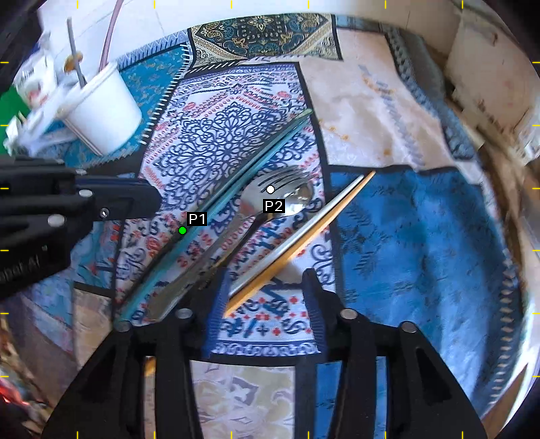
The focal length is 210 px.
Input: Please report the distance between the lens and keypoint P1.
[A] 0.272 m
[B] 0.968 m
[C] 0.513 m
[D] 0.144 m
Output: [D] 0.144 m
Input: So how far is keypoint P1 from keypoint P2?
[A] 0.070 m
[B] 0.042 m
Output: [A] 0.070 m
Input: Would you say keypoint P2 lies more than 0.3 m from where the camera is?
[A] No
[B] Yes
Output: [A] No
